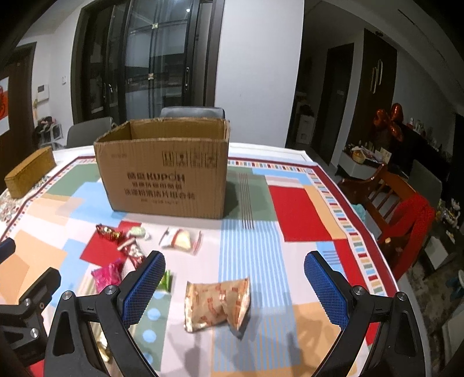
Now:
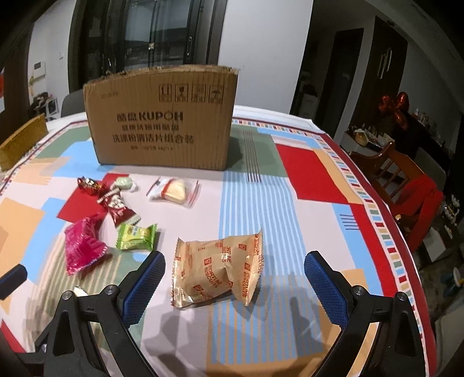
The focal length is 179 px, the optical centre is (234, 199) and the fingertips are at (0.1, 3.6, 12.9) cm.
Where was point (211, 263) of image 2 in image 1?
[212, 301]
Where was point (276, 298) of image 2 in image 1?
[263, 323]
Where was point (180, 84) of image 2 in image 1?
[180, 152]
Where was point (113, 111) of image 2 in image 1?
[123, 169]
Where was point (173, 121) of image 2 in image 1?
[176, 181]
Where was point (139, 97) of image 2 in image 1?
[146, 160]
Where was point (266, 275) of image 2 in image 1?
[255, 307]
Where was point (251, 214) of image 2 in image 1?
[244, 259]
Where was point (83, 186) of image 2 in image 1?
[102, 233]
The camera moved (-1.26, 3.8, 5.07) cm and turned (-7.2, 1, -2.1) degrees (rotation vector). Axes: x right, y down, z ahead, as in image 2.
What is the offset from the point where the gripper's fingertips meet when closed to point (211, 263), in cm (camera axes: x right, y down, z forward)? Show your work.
Match in image 1: (212, 301)
Lens distortion: too large to triangulate
Depth by eye ≈ 12.7 cm
Right of the camera ≈ -1.7 cm
Down from the camera ≈ 4.7 cm
Offset = (right, down, depth) - fingertips = (-1.7, 4.7, 12.7) - (0.1, 3.6, 12.9) = (-1.8, 1.1, -0.2) cm
Between the fingers? yes
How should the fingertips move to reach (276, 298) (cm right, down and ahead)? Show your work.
Match in image 1: (263, 323)
Lens distortion: large, but it mostly cancels out here
Corrected for the turn = (263, 323) rotated by (7.2, -1, 2.1) degrees = (254, 293)
Shift in x = 254 - 276 = -22 px
Pixels from centre = 254 - 234 = 20 px
Depth = (focal length × move right - pixels from centre × move ahead) / shift = (179 × (-1.26) - 20 × 5.07) / (-22) = (-225.54 - 101.4) / (-22) = -326.94 / (-22) = 14.9 cm
Right of the camera ≈ 3.9 cm
Down from the camera ≈ 9.4 cm
Offset = (right, down, depth) - fingertips = (3.9, 9.4, 14.9) - (0.1, 3.6, 12.9) = (3.8, 5.8, 2.0) cm
Between the fingers? no
